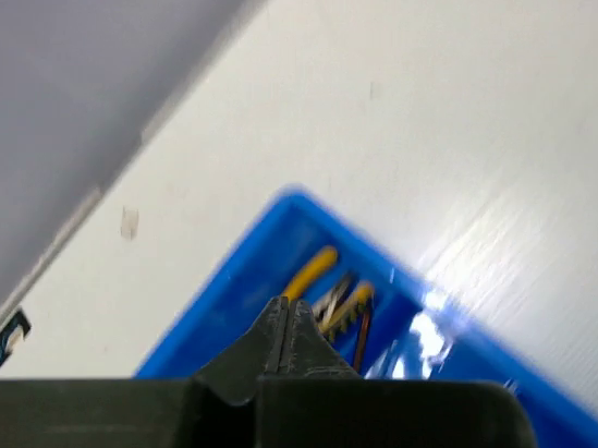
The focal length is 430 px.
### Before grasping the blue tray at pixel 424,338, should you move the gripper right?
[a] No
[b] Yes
b

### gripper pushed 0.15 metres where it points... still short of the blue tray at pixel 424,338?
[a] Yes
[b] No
b

